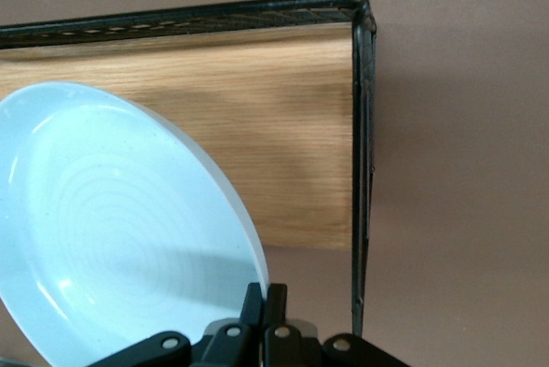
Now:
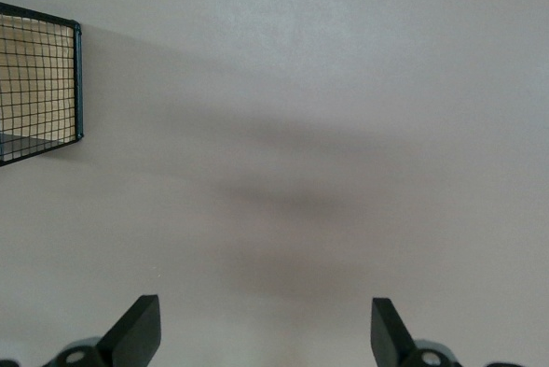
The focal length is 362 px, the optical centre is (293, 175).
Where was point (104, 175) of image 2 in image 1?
[400, 213]
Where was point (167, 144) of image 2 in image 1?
[491, 165]
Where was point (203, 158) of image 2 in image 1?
[547, 179]
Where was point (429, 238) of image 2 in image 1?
out of view
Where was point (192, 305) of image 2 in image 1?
[508, 362]
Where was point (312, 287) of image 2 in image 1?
out of view
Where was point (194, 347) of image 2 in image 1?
out of view
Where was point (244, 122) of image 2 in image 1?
out of view
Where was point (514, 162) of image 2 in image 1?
out of view
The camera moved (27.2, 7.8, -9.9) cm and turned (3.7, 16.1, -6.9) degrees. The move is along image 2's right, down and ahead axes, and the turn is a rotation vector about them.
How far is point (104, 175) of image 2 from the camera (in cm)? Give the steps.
Same point in image 1: (400, 213)
Lens distortion: small
With the camera's turn undone = (400, 213) rotated by (-3.7, -16.1, 6.9) degrees = (290, 241)
Shift in x = 290 - 104 = 186 px
Pixels from centre = 290 - 293 = -3 px
Depth = (focal length * move right - pixels from centre * move ahead) / shift = (362 * 27.2 - (-3) * (-9.9)) / 186 = (9846.4 - 29.7) / 186 = 9816.7 / 186 = 52.8 cm
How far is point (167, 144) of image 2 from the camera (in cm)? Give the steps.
Same point in image 1: (491, 165)
Lens distortion: small
With the camera's turn undone = (491, 165) rotated by (-3.7, -16.1, 6.9) degrees = (373, 204)
Shift in x = 373 - 167 = 206 px
Pixels from centre = 373 - 293 = 80 px
Depth = (focal length * move right - pixels from centre * move ahead) / shift = (362 * 27.2 - 80 * (-9.9)) / 206 = (9846.4 - (-792)) / 206 = 10638.4 / 206 = 51.6 cm
